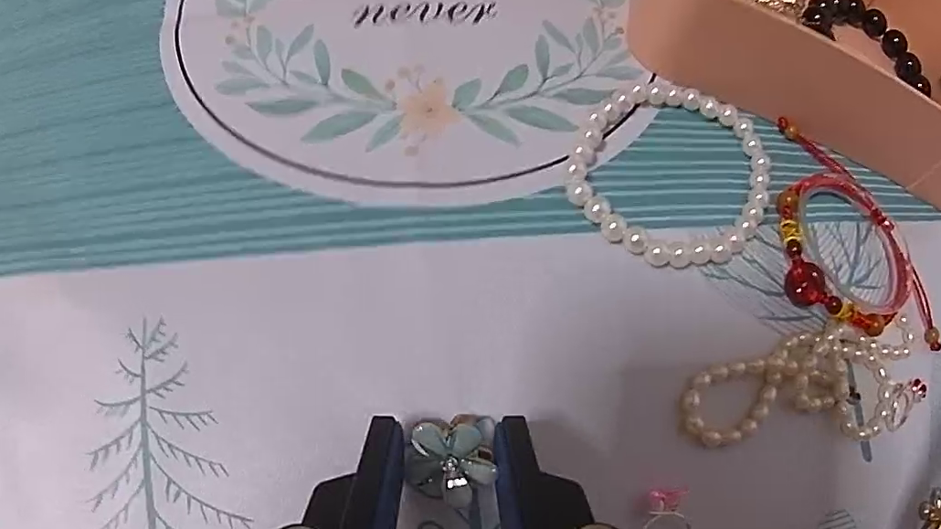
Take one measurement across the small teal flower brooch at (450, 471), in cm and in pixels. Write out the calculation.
Actual span ≈ 2.1 cm
Endpoints: (449, 421), (451, 503)
Apparent span = sqrt((451 - 449)^2 + (503 - 421)^2) = 82 px
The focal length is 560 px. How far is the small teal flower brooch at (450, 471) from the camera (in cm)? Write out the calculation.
Depth = focal length * actual span / apparent span = 560 * 2.1 / 82 = 14.3 cm
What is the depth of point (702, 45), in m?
0.168
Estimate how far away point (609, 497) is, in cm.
13.6
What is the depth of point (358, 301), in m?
0.151
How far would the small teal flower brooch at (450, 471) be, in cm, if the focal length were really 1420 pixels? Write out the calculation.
Depth = focal length * actual span / apparent span = 1420 * 2.1 / 82 = 36.4 cm
